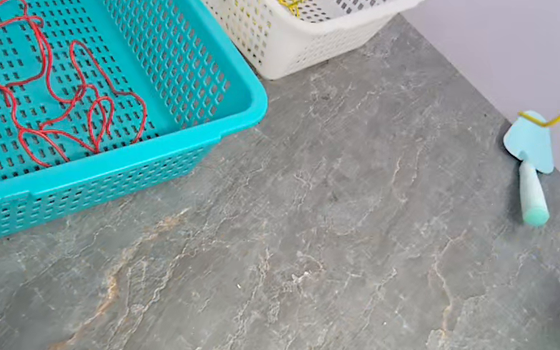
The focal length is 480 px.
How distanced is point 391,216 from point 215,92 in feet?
0.750

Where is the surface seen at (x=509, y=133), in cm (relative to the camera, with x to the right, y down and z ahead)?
(29.7, -4.9, 68.4)

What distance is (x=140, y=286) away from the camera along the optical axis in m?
0.374

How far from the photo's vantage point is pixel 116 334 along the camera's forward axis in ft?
1.132

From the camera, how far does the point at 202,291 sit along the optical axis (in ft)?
1.290

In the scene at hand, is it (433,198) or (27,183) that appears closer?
(27,183)

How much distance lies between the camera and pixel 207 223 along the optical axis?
0.433 meters

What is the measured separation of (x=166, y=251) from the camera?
1.314 ft

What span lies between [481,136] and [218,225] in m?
0.406

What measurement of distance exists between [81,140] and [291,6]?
36.7 centimetres

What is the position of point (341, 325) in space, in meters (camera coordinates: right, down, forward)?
(0.052, 0.124, 0.426)

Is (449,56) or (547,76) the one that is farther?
(449,56)

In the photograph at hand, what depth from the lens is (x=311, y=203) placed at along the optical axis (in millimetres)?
495

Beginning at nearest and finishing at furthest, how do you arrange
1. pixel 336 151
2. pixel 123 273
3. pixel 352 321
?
1. pixel 123 273
2. pixel 352 321
3. pixel 336 151

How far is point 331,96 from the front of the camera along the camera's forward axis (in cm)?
60.7

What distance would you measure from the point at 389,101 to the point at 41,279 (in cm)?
46.5

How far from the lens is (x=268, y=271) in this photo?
1.409 feet
